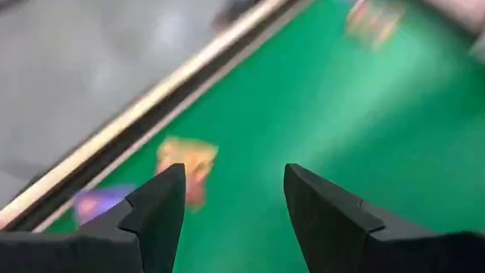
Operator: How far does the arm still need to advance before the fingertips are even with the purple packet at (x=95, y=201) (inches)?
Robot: 7.5 in
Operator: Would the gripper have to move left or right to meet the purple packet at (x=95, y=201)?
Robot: left
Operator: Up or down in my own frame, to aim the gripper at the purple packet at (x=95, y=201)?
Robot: down
